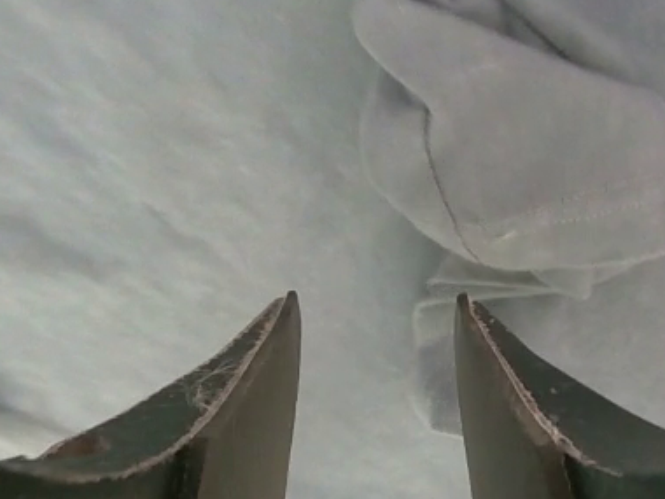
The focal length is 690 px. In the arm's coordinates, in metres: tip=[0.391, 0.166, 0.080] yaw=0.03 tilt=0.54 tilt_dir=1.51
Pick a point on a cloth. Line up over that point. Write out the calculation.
Cloth: at (650, 18)
Spot straight below the gripper: (363, 214)
Gap right in the picture ≈ 0.083 m
Gap up in the picture ≈ 0.059 m
Picture right, in the arm's axes = (cos(yaw), sin(yaw)) = (cos(0.03), sin(0.03)) = (1.000, 0.030)
Picture up, in the arm's axes = (-sin(yaw), cos(yaw)) = (-0.030, 1.000)
Move = gap right × picture right + gap up × picture up = 0.083 × (1.000, 0.030) + 0.059 × (-0.030, 1.000) = (0.081, 0.061) m
Goal = tip + move = (0.391, 0.166) + (0.081, 0.061) = (0.472, 0.227) m
Distance to move = √(0.081² + 0.061²) = 0.101 m
Lined up before moving (within 0.02 m)? 0.101 ≥ 0.02, so no
